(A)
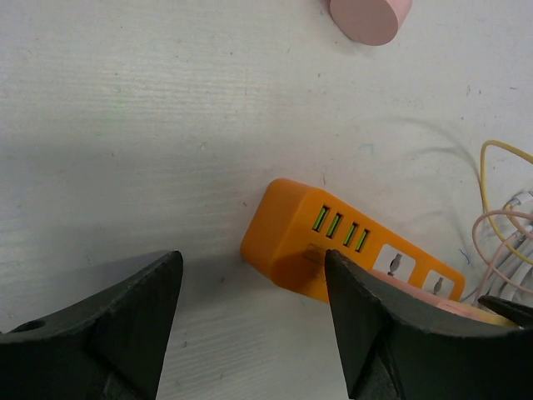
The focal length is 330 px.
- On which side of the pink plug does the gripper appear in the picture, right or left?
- Left.
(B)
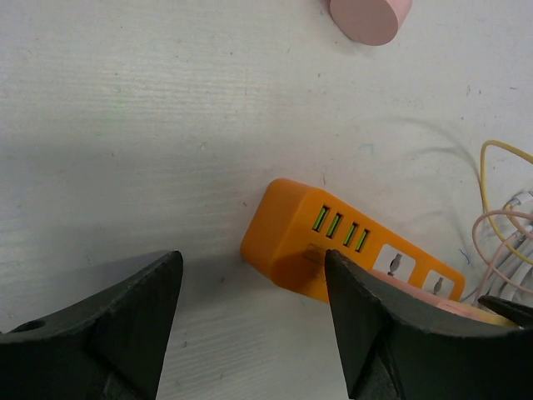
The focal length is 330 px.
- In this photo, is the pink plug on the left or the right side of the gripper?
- Right.
